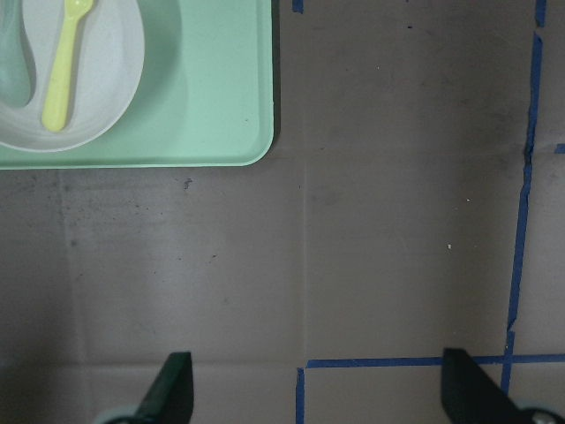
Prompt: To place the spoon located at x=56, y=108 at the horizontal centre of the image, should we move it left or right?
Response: right

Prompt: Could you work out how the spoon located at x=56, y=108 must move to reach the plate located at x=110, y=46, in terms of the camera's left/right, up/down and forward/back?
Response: right: 2.2in, then up: 2.3in, then back: 0.1in

